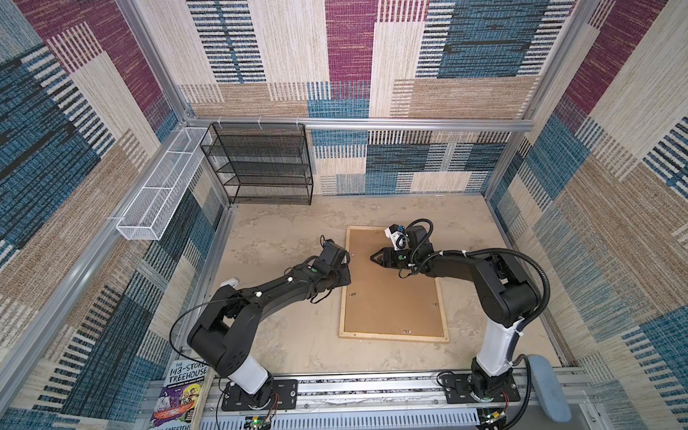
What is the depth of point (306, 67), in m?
0.837
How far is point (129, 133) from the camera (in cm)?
72.0
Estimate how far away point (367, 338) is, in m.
0.841
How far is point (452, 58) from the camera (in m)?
0.829
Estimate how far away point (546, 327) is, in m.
0.911
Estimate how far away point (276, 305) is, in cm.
54.4
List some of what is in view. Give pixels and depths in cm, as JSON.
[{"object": "black wire mesh shelf", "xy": [254, 163], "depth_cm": 112.5}, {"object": "grey blue padded object", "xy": [550, 395], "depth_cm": 71.6}, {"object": "aluminium front rail", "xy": [558, 400], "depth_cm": 70.9}, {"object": "white wire mesh basket", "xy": [148, 215], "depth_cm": 71.4}]
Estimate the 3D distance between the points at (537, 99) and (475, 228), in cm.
50.0
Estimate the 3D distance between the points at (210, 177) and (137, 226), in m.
0.472
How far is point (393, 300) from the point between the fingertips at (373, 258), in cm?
15.8
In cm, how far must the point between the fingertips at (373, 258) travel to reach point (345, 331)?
26.8
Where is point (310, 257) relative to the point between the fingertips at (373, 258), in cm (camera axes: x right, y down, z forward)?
-19.4, -3.5, -24.3
